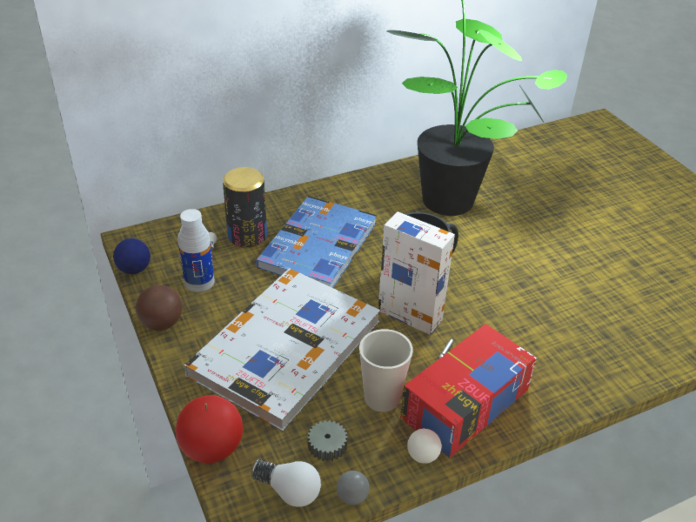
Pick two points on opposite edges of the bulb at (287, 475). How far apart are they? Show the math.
Actual size ≈ 7.4 cm
Endpoints: (268, 462), (316, 496)
Size in pixels = √((316 − 268)² + (496 − 462)²) = 59 px
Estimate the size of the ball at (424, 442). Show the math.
Actual size ≈ 4.1 cm
Endpoints: (424, 429), (424, 463)
Size in pixels = 463 − 429 = 34 px
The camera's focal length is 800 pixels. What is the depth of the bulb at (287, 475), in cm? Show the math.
Depth = focal length × actual size ÷ size in pixels = 800 × 7.4 ÷ 59 = 100.3 cm
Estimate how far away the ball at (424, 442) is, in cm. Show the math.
Depth = focal length × actual size ÷ size in pixels = 800 × 4.1 ÷ 34 = 96.5 cm
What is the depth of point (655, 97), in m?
3.601
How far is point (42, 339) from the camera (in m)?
2.381
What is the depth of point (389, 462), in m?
1.012
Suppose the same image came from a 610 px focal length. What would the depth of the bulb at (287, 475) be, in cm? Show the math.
Depth = focal length × actual size ÷ size in pixels = 610 × 7.4 ÷ 59 = 76.5 cm
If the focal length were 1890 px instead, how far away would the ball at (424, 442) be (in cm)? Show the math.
Depth = focal length × actual size ÷ size in pixels = 1890 × 4.1 ÷ 34 = 227.9 cm
